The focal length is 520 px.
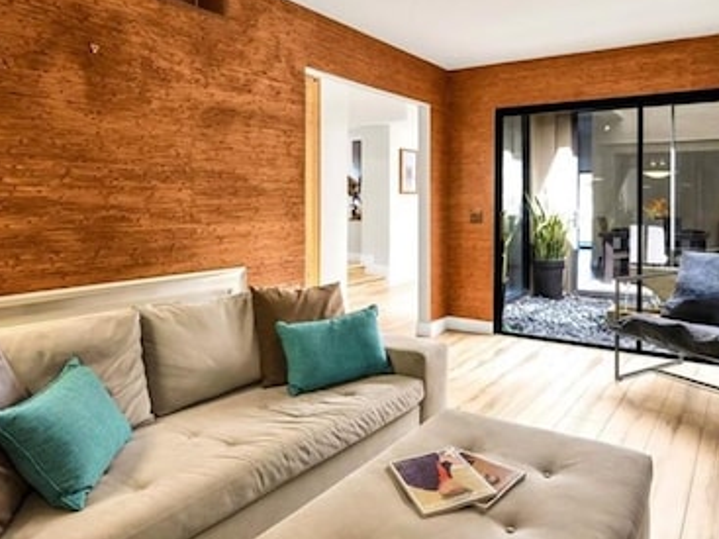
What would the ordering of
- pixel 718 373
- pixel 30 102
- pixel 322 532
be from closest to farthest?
pixel 322 532, pixel 30 102, pixel 718 373

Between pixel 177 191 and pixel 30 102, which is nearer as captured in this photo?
pixel 30 102

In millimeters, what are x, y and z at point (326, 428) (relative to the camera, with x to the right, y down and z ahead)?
(-100, 577, 2039)

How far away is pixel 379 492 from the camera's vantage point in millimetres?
1534

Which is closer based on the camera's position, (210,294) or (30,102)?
(30,102)

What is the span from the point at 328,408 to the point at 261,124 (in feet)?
5.90

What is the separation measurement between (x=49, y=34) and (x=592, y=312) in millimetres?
4631

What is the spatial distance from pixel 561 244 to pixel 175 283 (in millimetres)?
3675

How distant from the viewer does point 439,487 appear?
1.52 m

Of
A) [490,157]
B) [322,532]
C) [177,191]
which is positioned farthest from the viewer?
[490,157]

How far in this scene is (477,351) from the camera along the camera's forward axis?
4.33 m

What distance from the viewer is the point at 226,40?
9.64 ft

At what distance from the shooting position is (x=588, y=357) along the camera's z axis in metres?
4.00

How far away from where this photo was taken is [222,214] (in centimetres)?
304

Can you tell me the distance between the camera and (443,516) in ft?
4.63

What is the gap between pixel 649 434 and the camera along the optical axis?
268cm

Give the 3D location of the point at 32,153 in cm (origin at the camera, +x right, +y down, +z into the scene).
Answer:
(-130, -49, 232)

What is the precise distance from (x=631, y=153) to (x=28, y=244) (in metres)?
4.15

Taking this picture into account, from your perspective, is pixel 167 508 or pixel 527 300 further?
pixel 527 300

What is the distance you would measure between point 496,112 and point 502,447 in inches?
140

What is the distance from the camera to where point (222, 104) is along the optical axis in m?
2.96

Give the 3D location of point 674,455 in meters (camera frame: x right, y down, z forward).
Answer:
(1.57, 0.92, 2.46)

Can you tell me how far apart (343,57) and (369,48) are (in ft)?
1.05
